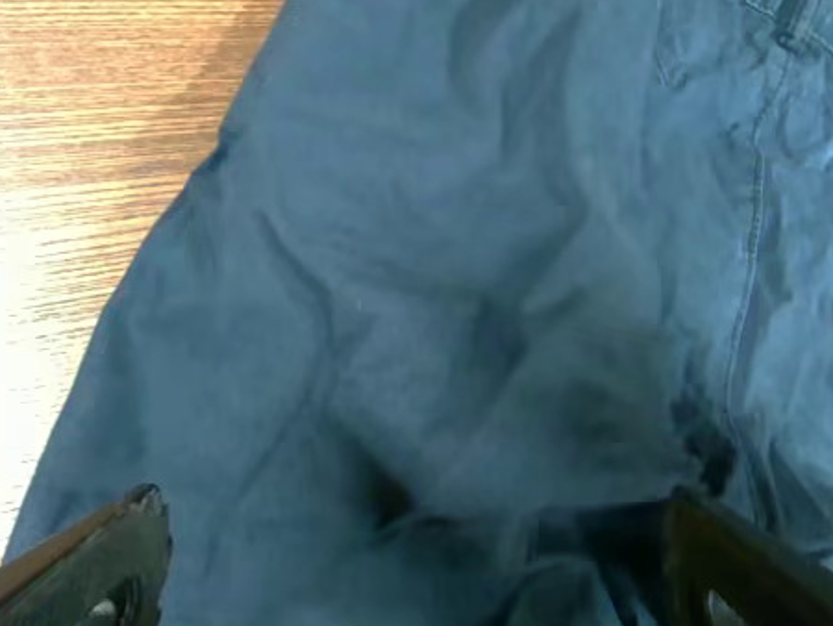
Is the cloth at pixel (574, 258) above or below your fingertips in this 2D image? The cloth at pixel (574, 258) appears above the fingertips in the 2D image.
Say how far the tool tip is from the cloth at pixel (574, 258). The straight-line distance between the gripper tips and the cloth at pixel (574, 258) is 0.155 m.
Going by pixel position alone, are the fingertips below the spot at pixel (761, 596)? No.
